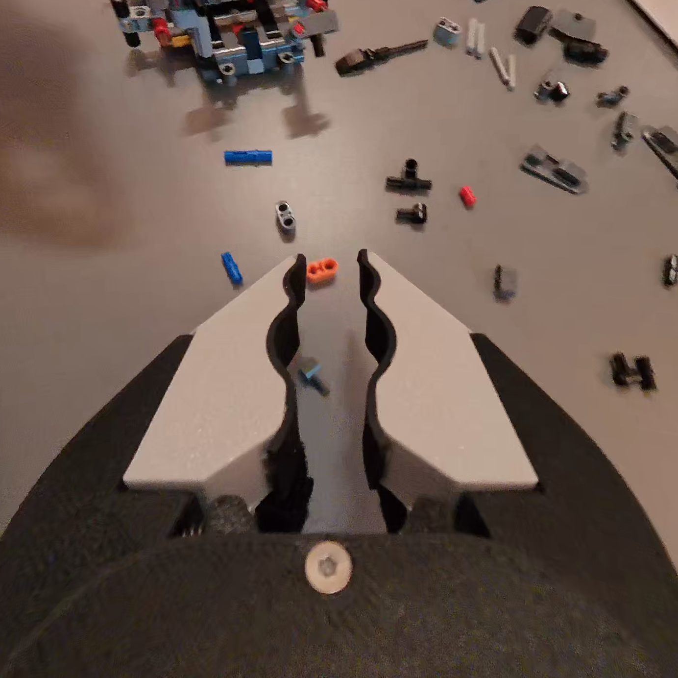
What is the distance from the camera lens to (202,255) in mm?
182

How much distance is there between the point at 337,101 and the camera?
0.669 ft

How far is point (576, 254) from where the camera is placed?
0.203 m

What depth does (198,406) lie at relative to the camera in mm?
77

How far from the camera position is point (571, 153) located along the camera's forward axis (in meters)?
0.214

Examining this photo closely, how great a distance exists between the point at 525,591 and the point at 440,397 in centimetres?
3.4

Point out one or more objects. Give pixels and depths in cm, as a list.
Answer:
- grey two-hole connector [284,216]: 18.2 cm
- blue pin [248,157]: 18.8 cm

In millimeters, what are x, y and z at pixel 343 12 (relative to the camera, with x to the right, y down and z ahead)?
(2, -198, 214)

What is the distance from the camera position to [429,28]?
219 millimetres

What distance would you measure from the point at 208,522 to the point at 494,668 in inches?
1.69

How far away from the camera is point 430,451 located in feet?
0.232

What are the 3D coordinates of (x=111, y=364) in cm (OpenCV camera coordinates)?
(-9.8, 0.9, 17.0)

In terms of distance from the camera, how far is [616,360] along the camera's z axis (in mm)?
190

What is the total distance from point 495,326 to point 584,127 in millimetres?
137

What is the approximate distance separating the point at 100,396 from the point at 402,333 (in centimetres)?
13.8
